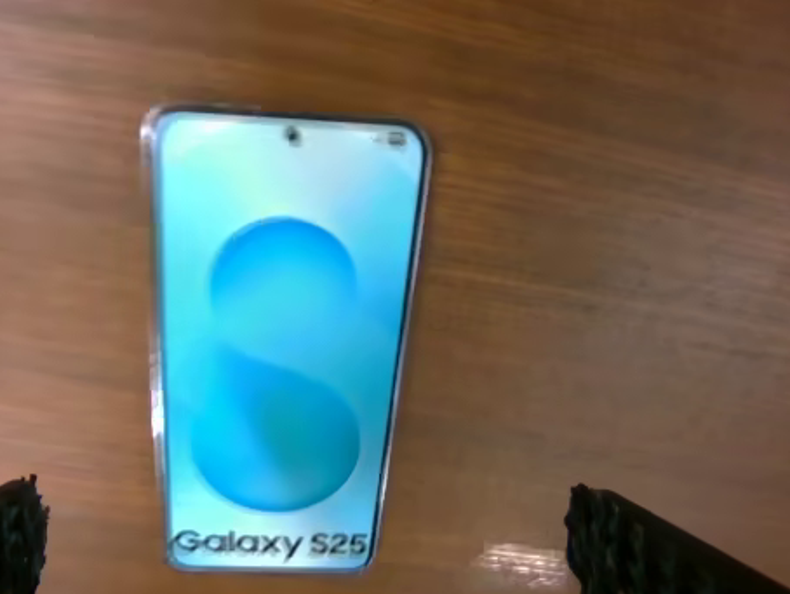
The real-world width of the phone is close to 0.07 m.
The phone appears at a camera distance of 0.15 m.
